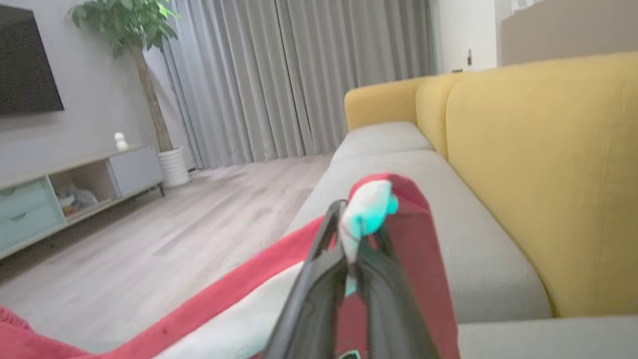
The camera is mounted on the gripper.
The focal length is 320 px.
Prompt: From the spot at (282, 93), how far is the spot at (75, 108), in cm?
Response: 184

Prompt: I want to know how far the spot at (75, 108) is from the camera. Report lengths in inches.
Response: 106

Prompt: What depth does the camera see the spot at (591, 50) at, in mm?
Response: 826

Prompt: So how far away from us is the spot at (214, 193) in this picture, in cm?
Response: 285

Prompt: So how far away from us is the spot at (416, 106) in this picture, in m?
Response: 2.57

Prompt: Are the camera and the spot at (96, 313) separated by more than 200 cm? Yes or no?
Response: No.

